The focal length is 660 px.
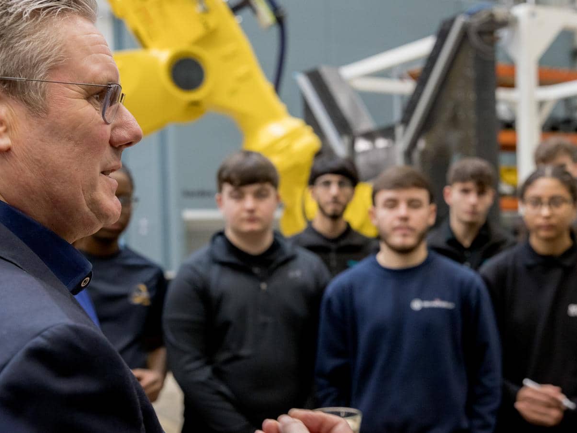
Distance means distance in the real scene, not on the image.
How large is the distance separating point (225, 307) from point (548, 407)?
1.27 metres

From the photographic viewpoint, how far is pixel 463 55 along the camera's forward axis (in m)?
4.16

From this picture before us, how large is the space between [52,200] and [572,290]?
2340 millimetres

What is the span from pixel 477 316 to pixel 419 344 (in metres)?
0.26

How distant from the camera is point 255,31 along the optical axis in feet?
32.3

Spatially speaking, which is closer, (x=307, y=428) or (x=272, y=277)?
(x=307, y=428)

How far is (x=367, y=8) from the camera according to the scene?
36.3 feet

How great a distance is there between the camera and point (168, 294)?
2583 millimetres

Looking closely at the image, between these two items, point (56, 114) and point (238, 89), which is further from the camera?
point (238, 89)

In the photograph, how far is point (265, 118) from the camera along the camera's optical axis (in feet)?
10.3

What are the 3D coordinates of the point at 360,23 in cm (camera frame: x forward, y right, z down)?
(1096, 121, -323)

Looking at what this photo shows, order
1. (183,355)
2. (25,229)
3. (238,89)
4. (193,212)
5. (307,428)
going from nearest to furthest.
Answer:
(25,229) < (307,428) < (183,355) < (238,89) < (193,212)

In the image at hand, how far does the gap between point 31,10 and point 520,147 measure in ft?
16.2

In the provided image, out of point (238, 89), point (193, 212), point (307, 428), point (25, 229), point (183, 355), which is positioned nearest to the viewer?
point (25, 229)

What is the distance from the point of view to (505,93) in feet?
20.2

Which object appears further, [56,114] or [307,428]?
[307,428]

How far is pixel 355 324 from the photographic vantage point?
256 centimetres

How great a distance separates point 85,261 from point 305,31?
9.98 meters

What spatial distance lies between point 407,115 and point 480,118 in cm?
58

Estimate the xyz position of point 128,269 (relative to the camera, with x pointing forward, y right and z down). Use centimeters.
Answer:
(276, -68, 22)

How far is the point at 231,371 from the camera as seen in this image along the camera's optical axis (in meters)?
2.50

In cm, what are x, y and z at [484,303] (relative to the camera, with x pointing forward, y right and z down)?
(252, 75, 34)

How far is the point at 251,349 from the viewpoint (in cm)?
252
